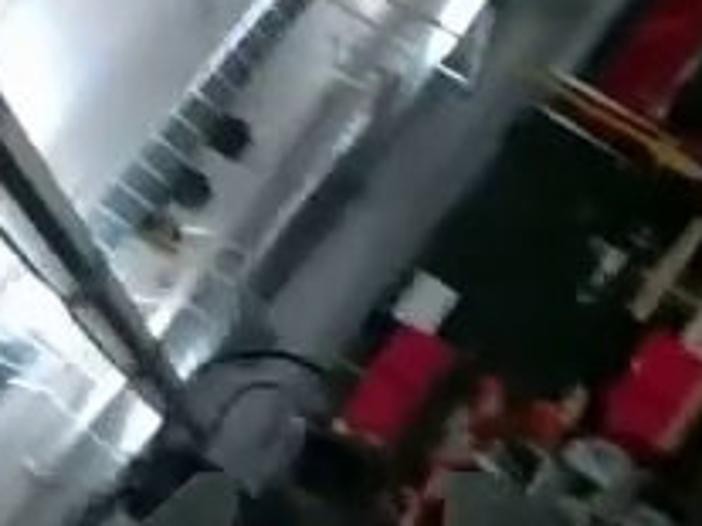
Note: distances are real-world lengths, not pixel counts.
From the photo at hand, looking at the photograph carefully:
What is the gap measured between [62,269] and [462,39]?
2605 mm

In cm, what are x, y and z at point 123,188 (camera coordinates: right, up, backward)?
(-89.5, 29.0, -425.2)

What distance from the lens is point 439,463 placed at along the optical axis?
2413 mm

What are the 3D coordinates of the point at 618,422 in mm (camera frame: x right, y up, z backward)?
(569, -347, -2430)

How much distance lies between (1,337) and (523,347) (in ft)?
7.251

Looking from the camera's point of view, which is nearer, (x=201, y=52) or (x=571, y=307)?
(x=201, y=52)

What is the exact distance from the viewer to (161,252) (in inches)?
181.18

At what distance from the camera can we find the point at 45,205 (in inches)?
107.13

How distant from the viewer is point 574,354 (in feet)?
15.745

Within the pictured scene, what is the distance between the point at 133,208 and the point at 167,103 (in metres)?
0.434

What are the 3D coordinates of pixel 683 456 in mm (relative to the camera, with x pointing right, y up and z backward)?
(707, -419, -2433)

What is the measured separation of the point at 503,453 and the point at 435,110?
2.816 metres

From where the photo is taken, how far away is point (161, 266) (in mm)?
4580

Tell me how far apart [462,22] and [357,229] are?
104.5 centimetres

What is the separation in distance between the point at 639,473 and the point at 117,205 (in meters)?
2.524

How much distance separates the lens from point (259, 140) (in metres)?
4.728

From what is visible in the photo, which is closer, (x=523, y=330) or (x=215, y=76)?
(x=215, y=76)

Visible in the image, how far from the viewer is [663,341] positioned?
2.486 metres

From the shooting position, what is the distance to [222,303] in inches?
181.48

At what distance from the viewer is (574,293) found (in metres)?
4.871
